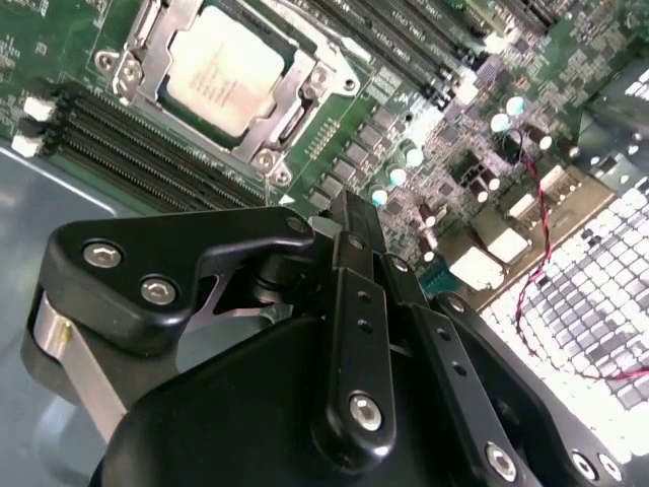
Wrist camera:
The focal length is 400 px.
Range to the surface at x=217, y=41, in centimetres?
16.6 centimetres
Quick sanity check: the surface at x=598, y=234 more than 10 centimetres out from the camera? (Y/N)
Y
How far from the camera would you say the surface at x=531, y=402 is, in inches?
3.5 inches
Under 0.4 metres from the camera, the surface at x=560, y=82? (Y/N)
Y
